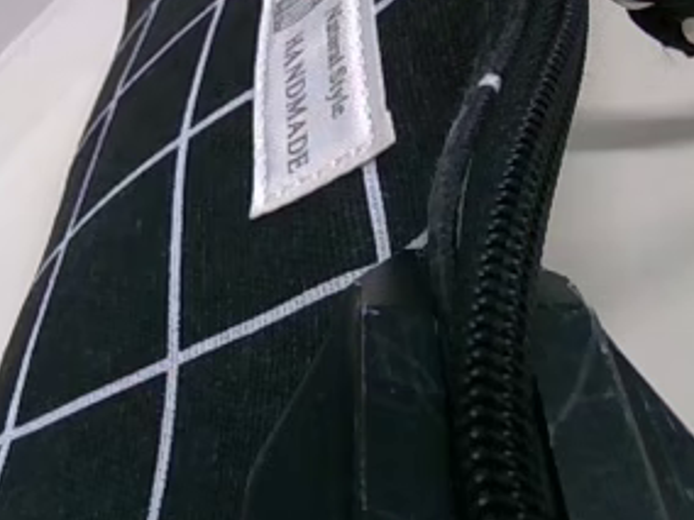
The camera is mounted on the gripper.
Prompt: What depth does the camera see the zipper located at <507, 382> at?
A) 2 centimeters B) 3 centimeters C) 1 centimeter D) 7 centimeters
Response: D

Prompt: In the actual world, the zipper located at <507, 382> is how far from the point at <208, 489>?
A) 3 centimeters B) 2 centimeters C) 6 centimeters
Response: C

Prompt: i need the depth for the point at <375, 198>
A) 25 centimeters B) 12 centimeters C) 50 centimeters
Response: B

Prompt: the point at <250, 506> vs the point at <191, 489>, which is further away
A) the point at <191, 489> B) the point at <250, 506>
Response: A

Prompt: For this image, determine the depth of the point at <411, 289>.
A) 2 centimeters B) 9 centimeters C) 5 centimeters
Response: B

